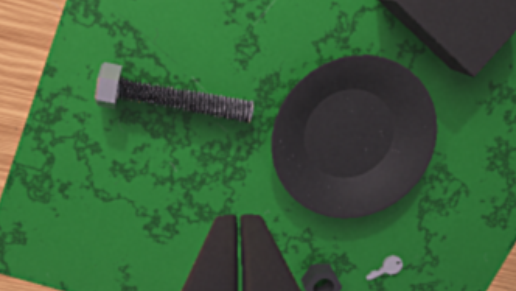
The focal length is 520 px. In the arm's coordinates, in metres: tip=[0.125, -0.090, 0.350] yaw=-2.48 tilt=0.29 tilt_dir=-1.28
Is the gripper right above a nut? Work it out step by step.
Nut: pixel (325, 290)
Where the gripper would land: (199, 69)
Offset right in the image ≈ 0.112 m
Offset up in the image ≈ -0.221 m
Image right, in the arm's axes = (cos(yaw), sin(yaw)) = (cos(-2.48), sin(-2.48)) = (-0.789, -0.614)
Image up, in the arm's axes = (-sin(yaw), cos(yaw)) = (0.614, -0.789)
Move = offset right × image right + offset up × image up = 0.112 × (-0.789, -0.614) + (-0.221) × (0.614, -0.789) = (-0.224, 0.106) m
New position = tip + move = (0.125, -0.090) + (-0.224, 0.106) = (-0.099, 0.016) m
Distance to move = √((-0.224)² + 0.106²) = 0.248 m
Lined up (within 0.02 m)? 0.248 ≥ 0.02, so no
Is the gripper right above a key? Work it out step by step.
Key: pixel (387, 266)
Where the gripper would land: (199, 69)
Offset right in the image ≈ 0.175 m
Offset up in the image ≈ -0.205 m
Image right, in the arm's axes = (cos(yaw), sin(yaw)) = (cos(-2.48), sin(-2.48)) = (-0.789, -0.614)
Image up, in the arm's axes = (-sin(yaw), cos(yaw)) = (0.614, -0.789)
Move = offset right × image right + offset up × image up = 0.175 × (-0.789, -0.614) + (-0.205) × (0.614, -0.789) = (-0.264, 0.054) m
New position = tip + move = (0.125, -0.090) + (-0.264, 0.054) = (-0.139, -0.036) m
Distance to move = √((-0.264)² + 0.054²) = 0.269 m
Lined up (within 0.02 m)? 0.269 ≥ 0.02, so no
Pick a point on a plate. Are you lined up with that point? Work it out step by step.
Plate: pixel (353, 136)
Where the gripper would land: (199, 69)
Offset right in the image ≈ 0.134 m
Offset up in the image ≈ -0.067 m
Image right, in the arm's axes = (cos(yaw), sin(yaw)) = (cos(-2.48), sin(-2.48)) = (-0.789, -0.614)
Image up, in the arm's axes = (-sin(yaw), cos(yaw)) = (0.614, -0.789)
Move = offset right × image right + offset up × image up = 0.134 × (-0.789, -0.614) + (-0.067) × (0.614, -0.789) = (-0.147, -0.029) m
New position = tip + move = (0.125, -0.090) + (-0.147, -0.029) = (-0.022, -0.119) m
Distance to move = √((-0.147)² + (-0.029)²) = 0.150 m
Lined up (within 0.02 m)? 0.150 ≥ 0.02, so no
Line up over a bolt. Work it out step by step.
Bolt: pixel (162, 94)
Where the gripper would land: (199, 69)
Offset right in the image ≈ -0.031 m
Offset up in the image ≈ -0.014 m
Image right, in the arm's axes = (cos(yaw), sin(yaw)) = (cos(-2.48), sin(-2.48)) = (-0.789, -0.614)
Image up, in the arm's axes = (-sin(yaw), cos(yaw)) = (0.614, -0.789)
Move = offset right × image right + offset up × image up = -0.031 × (-0.789, -0.614) + (-0.014) × (0.614, -0.789) = (0.016, 0.030) m
New position = tip + move = (0.125, -0.090) + (0.016, 0.030) = (0.141, -0.060) m
Distance to move = √(0.016² + 0.030²) = 0.034 m
Lined up before moving (within 0.02 m)? 0.034 ≥ 0.02, so no
